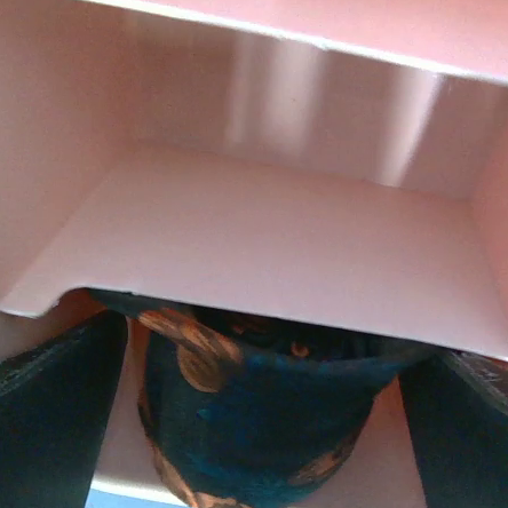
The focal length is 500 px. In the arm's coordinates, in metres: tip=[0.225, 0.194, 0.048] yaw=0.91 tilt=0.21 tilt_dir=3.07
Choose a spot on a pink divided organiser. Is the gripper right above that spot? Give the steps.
Pink divided organiser: pixel (288, 230)
Going straight down, the gripper lands at: (260, 325)
Gap right in the picture ≈ 0.009 m
Gap up in the picture ≈ 0.035 m
Picture right, in the arm's axes = (cos(yaw), sin(yaw)) = (cos(0.91), sin(0.91)) = (0.614, 0.790)
Picture up, in the arm's axes = (-sin(yaw), cos(yaw)) = (-0.790, 0.614)
Move = gap right × picture right + gap up × picture up = 0.009 × (0.614, 0.790) + 0.035 × (-0.790, 0.614) = (-0.022, 0.029) m
Goal = tip + move = (0.225, 0.194) + (-0.022, 0.029) = (0.203, 0.223) m
Distance to move = √((-0.022)² + 0.029²) = 0.036 m
Lined up (within 0.02 m)? 0.036 ≥ 0.02, so no
